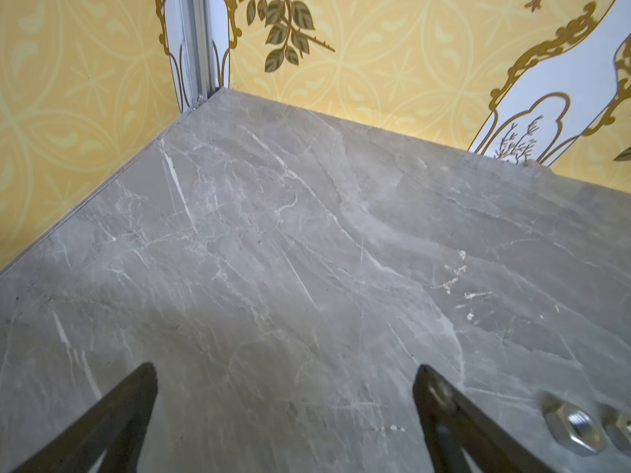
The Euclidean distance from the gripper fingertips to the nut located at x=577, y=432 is 0.224 metres.
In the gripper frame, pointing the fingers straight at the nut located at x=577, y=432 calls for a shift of 0.196 metres right and 0.102 metres down.
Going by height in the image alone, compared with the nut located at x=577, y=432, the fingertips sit higher.
